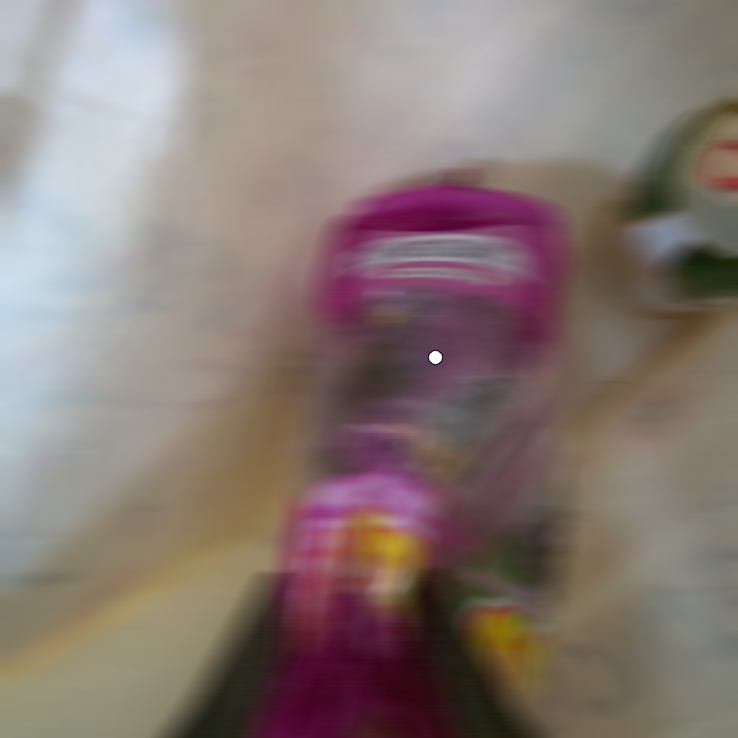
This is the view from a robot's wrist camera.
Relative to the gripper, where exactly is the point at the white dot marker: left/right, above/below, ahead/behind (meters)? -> 0.021 to the right; 0.044 up; 0.026 forward
